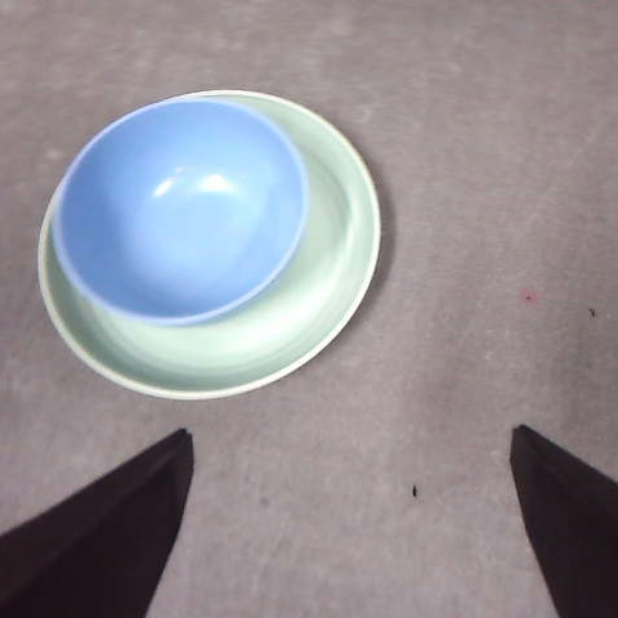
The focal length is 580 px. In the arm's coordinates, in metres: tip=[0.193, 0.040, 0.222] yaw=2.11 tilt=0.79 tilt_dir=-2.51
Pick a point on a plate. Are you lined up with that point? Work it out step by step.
Plate: at (327, 277)
Spot straight below the gripper: (385, 516)
Offset right in the picture ≈ -0.032 m
Offset up in the picture ≈ 0.135 m
Picture right, in the arm's axes = (cos(yaw), sin(yaw)) = (cos(2.11), sin(2.11)) = (-0.513, 0.858)
Picture up, in the arm's axes = (-sin(yaw), cos(yaw)) = (-0.858, -0.513)
Move = offset right × picture right + offset up × picture up = -0.032 × (-0.513, 0.858) + 0.135 × (-0.858, -0.513) = (-0.099, -0.097) m
New position = tip + move = (0.193, 0.040) + (-0.099, -0.097) = (0.094, -0.057) m
Length of the move = √((-0.099)² + (-0.097)²) = 0.139 m
Lined up (within 0.02 m)? 0.139 ≥ 0.02, so no
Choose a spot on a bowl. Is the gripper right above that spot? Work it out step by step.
Bowl: at (179, 205)
Spot straight below the gripper: (385, 516)
Offset right in the picture ≈ -0.129 m
Offset up in the picture ≈ 0.186 m
Picture right, in the arm's axes = (cos(yaw), sin(yaw)) = (cos(2.11), sin(2.11)) = (-0.513, 0.858)
Picture up, in the arm's axes = (-sin(yaw), cos(yaw)) = (-0.858, -0.513)
Move = offset right × picture right + offset up × picture up = -0.129 × (-0.513, 0.858) + 0.186 × (-0.858, -0.513) = (-0.093, -0.206) m
New position = tip + move = (0.193, 0.040) + (-0.093, -0.206) = (0.100, -0.166) m
Length of the move = √((-0.093)² + (-0.206)²) = 0.226 m
Lined up (within 0.02 m)? 0.226 ≥ 0.02, so no
